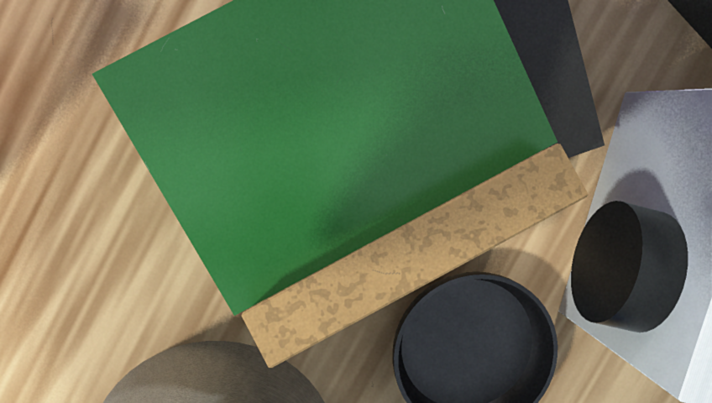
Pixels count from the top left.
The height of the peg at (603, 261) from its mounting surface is 0.014 metres.
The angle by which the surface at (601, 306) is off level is 90 deg.
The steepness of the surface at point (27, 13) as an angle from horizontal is 0 deg.
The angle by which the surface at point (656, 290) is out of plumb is 83 deg.
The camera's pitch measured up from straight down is 11 deg.
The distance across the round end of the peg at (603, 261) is 0.037 metres.
